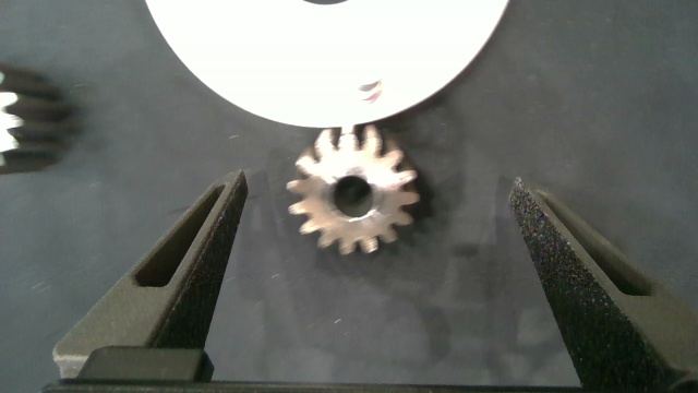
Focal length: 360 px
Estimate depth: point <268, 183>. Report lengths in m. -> 0.142 meters
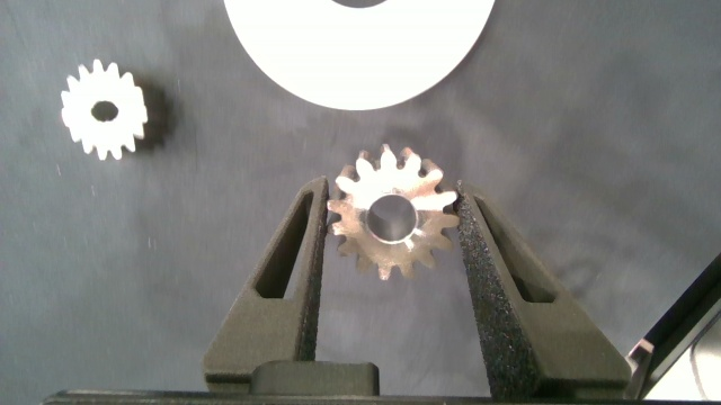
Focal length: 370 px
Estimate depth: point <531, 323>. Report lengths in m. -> 0.072 meters
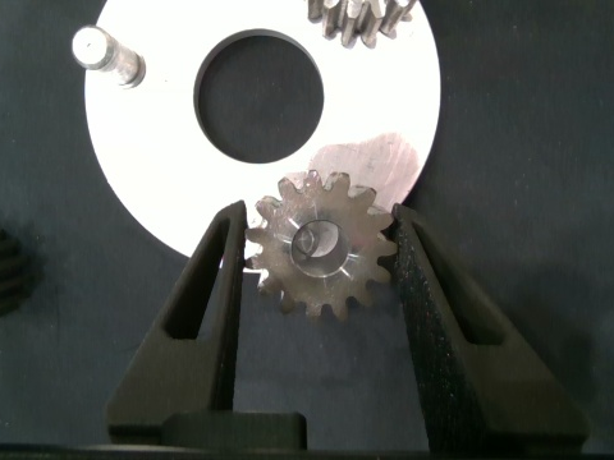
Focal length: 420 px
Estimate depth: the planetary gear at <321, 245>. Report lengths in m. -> 0.116 meters
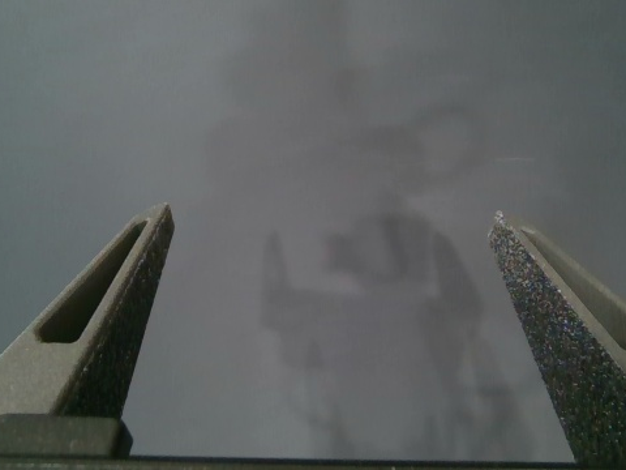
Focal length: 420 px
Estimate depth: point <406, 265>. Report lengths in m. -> 0.256 meters
